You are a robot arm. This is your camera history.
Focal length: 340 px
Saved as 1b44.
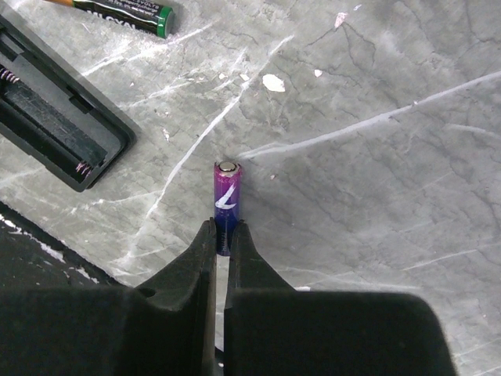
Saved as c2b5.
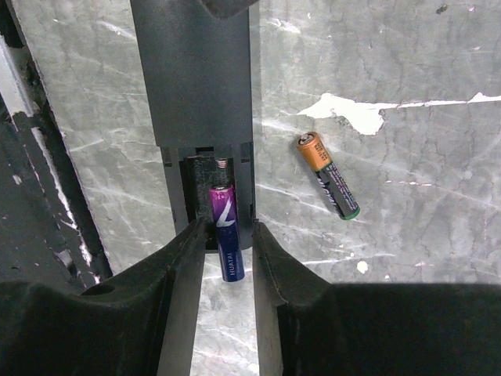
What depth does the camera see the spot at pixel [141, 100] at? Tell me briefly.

Somewhere near 13.5 cm.

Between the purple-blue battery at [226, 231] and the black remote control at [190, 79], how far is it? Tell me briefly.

Around 6.4 cm, point to point.

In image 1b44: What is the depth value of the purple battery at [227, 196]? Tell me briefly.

Approximately 13.2 cm.

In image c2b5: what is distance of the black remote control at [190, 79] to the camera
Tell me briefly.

That's 11.7 cm.

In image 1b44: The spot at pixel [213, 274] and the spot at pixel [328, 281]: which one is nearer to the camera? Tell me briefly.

The spot at pixel [213, 274] is the nearer one.

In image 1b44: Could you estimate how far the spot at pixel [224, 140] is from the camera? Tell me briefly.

Depth: 13.3 cm.

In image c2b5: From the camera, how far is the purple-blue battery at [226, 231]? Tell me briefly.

It's about 14.6 cm away.

